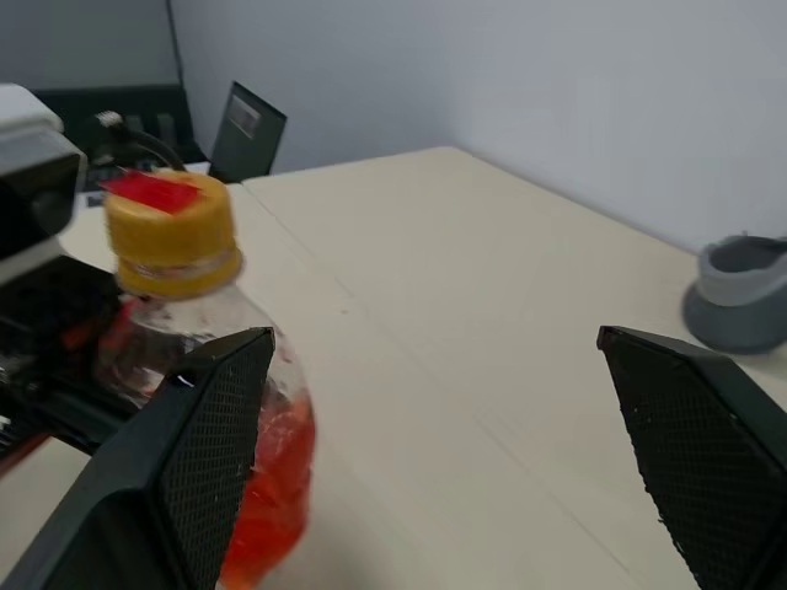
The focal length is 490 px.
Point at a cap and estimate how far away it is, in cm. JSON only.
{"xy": [170, 235], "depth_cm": 11.6}
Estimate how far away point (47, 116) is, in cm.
14.3
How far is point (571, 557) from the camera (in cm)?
27.2
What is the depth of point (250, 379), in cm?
9.0
